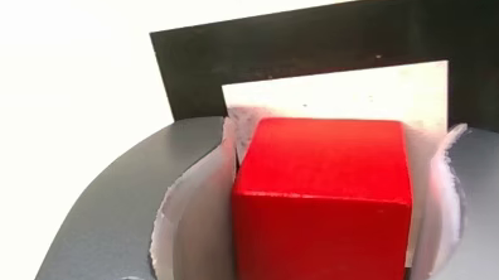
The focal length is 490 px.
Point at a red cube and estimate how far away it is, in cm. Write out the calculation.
Location: (321, 213)
Endpoints: (231, 215), (409, 219)
Size in the image = √((409 - 231)² + (219 - 215)²) = 178 px
True size ≈ 3.9 cm
Distance from the camera = focal length · true size / size in the image = 490 · 3.9 / 178 = 10.7 cm
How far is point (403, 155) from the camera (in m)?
0.118
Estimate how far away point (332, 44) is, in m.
0.131
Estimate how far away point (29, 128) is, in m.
0.171
